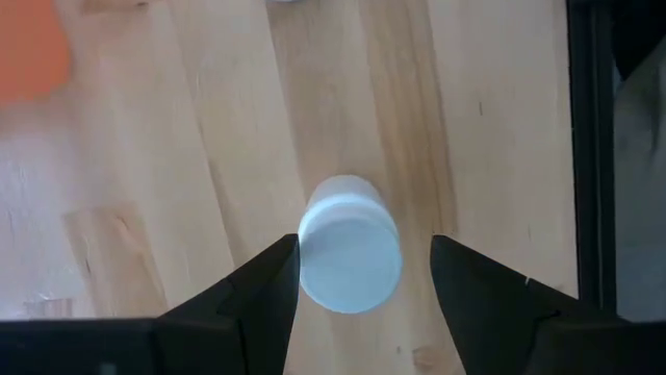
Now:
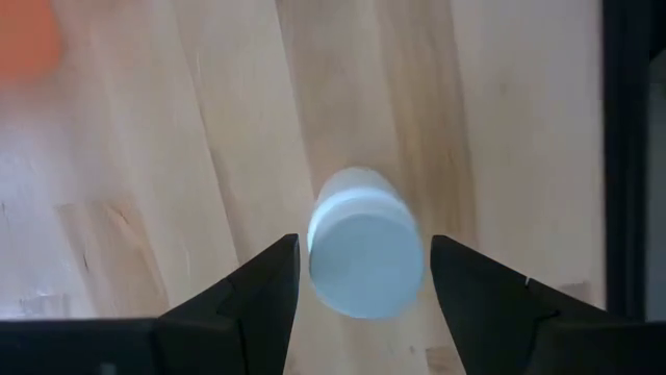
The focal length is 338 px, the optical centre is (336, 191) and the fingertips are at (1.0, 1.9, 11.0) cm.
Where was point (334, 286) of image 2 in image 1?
[322, 284]
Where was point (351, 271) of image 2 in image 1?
[337, 271]
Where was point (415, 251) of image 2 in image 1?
[394, 253]
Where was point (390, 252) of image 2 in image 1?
[373, 254]
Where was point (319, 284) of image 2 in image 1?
[309, 282]
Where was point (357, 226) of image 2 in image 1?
[343, 229]
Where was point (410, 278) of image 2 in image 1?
[389, 278]
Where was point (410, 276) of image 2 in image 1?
[389, 276]
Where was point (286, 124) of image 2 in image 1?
[279, 136]
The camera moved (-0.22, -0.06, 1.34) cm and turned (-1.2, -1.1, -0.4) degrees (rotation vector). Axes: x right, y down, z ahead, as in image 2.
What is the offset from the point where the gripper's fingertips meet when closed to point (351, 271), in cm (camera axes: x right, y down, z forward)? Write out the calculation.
In image 1: (337, 271)
Lens distortion: small
Corrected for the turn = (337, 271) rotated by (1.2, 1.1, 0.4) degrees = (343, 264)
Parallax in x = 343 - 351 = -8 px, too small to triangulate
Estimated depth ≈ 12.0 cm
Right of the camera = (x - centre x) * depth / focal length = (351 - 336) * 12.0 / 338 = 0.5 cm
Down from the camera = (y - centre y) * depth / focal length = (271 - 191) * 12.0 / 338 = 2.8 cm
From the fingertips = (right, down, depth) - fingertips = (0.5, 2.8, 12.0) - (1.0, 1.9, 11.0) = (-0.5, 0.9, 1.0) cm
Would closing now pinch that exact spot? maybe
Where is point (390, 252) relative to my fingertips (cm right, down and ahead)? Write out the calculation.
In image 1: (373, 254)
Lens distortion: small
Corrected for the turn = (373, 254) rotated by (1.2, 1.1, 0.4) degrees = (379, 247)
Parallax in x = 379 - 390 = -11 px
Pixels from centre = 379 - 336 = 43 px
Depth = (focal length * move right - pixels from centre * move ahead) / parallax = (338 * (-0.22) - 43 * 1.34) / (-11) = (-74.36 - 57.62) / (-11) = -131.98 / (-11) = 12.0 cm
Right of the camera = (x - centre x) * depth / focal length = (390 - 336) * 12.0 / 338 = 1.9 cm
Down from the camera = (y - centre y) * depth / focal length = (252 - 191) * 12.0 / 338 = 2.2 cm
From the fingertips = (right, down, depth) - fingertips = (1.9, 2.2, 12.0) - (1.0, 1.9, 11.0) = (0.9, 0.3, 1.0) cm
Would closing now pinch that exact spot? maybe
